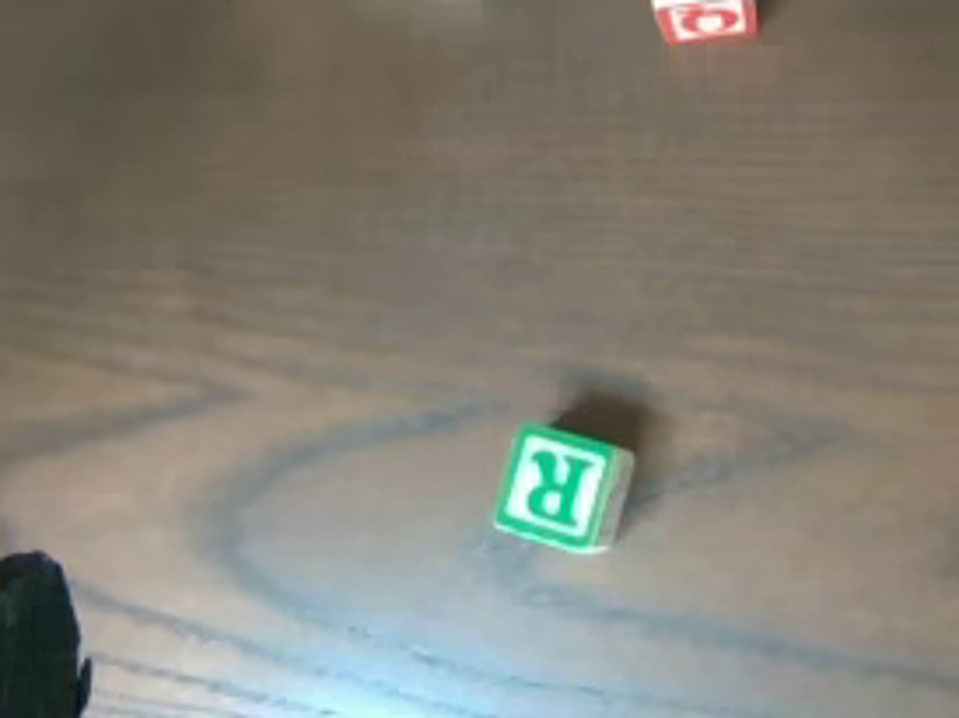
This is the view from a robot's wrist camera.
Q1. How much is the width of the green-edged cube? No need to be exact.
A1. 3 cm

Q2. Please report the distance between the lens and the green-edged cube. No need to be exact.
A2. 31 cm

